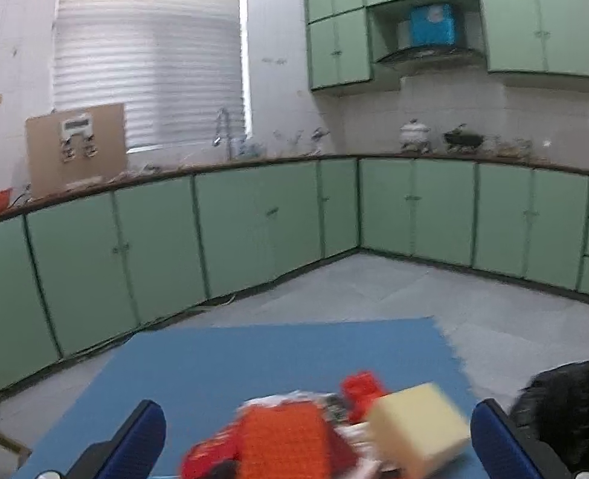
front-most of the spot at pixel <385, 300>, the spot at pixel <215, 397> ... spot at pixel <215, 397>
the spot at pixel <299, 256> depth (from camera) (feet) ... 8.1
the spot at pixel <455, 198>–the spot at pixel <385, 300> distance (feet) ... 2.9
true distance the spot at pixel <215, 397> to the spot at pixel <278, 292> (feet) ... 5.8
measured depth of the spot at pixel <470, 152> (feet) ... 7.8
